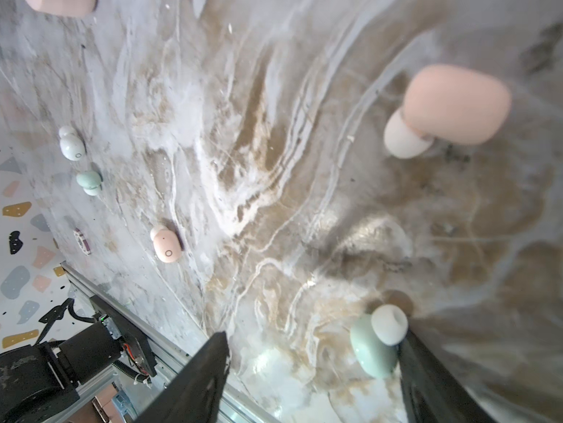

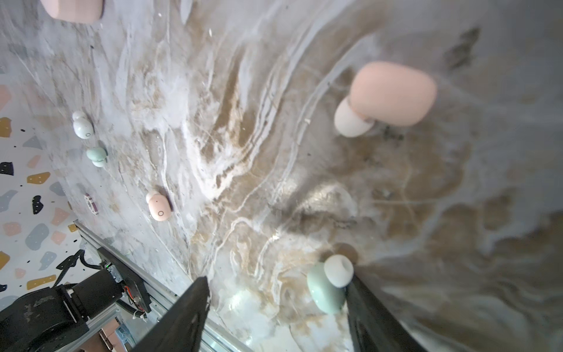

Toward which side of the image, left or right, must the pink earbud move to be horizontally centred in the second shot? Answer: left
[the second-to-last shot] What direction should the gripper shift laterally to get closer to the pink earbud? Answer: right
